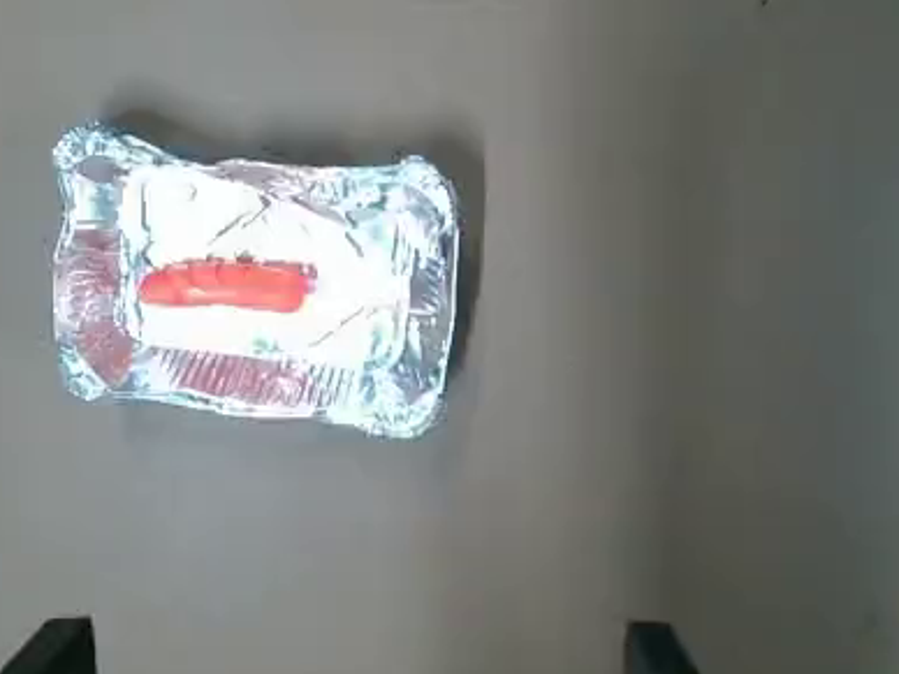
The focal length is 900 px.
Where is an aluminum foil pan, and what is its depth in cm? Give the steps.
Pixel: (258, 286)
Edge pixels: (55, 261), (454, 302)
Size in the image = sqrt((454 - 55)^2 + (302 - 261)^2) = 401 px
Physical size ≈ 22.4 cm
Distance from the camera = focal length * physical size / size in the image = 900 * 22.4 / 401 = 50.3 cm
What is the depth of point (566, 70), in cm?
50.5
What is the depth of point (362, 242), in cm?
52.3
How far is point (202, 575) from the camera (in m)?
0.589
